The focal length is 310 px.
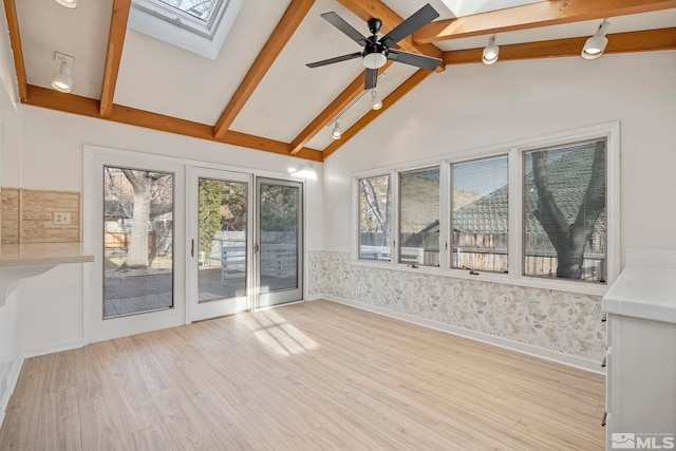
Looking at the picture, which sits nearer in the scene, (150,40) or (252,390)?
(252,390)

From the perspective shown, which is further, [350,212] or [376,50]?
[350,212]

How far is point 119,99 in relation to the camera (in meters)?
3.40

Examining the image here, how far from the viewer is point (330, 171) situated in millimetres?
5324

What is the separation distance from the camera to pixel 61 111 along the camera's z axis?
313cm

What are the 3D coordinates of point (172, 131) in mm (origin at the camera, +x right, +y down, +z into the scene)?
(-2055, -1168, 3842)

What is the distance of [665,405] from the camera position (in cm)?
104

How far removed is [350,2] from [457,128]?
1856 mm

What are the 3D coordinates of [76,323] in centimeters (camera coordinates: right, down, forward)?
(-269, 101, 319)

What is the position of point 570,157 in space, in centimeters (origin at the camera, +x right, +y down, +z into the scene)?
(219, -64, 291)

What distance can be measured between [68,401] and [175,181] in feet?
8.09

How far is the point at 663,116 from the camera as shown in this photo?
2395 mm

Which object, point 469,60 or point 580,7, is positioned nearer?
point 580,7

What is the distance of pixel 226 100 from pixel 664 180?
4.29 metres

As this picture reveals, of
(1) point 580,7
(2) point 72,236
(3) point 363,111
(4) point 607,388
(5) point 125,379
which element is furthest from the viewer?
(3) point 363,111

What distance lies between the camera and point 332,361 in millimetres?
2875

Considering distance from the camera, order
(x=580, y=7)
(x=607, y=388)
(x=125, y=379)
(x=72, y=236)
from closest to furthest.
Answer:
1. (x=607, y=388)
2. (x=580, y=7)
3. (x=125, y=379)
4. (x=72, y=236)

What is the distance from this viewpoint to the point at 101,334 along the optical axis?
335 cm

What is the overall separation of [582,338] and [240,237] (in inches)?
160

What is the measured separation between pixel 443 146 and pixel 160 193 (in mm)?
3492

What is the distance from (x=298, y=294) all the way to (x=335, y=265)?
0.77 metres

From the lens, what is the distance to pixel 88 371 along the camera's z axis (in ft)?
8.73

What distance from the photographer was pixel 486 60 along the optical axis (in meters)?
2.71
